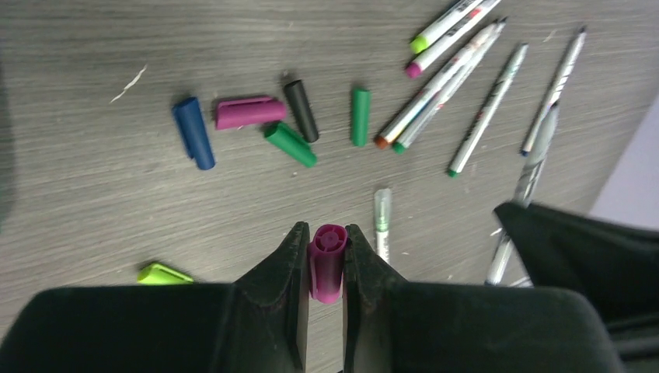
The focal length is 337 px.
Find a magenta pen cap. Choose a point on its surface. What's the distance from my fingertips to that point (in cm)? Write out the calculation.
Where the fingertips would meet: pixel (323, 229), depth ≈ 14.9 cm
Magenta pen cap: pixel (327, 268), depth ≈ 11.8 cm
Ahead = object depth - fingertip depth = 11.8 - 14.9 = -3.1 cm
Right of the fingertips ≈ 0.2 cm
Down from the fingertips ≈ 1.0 cm
Straight-line distance = sqrt(ahead^2 + right^2 + down^2) = sqrt((-3.1)^2 + 0.2^2 + 1.0^2) = 3.3 cm
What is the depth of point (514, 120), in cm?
34.1
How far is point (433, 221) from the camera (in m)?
0.36
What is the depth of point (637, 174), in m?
0.54
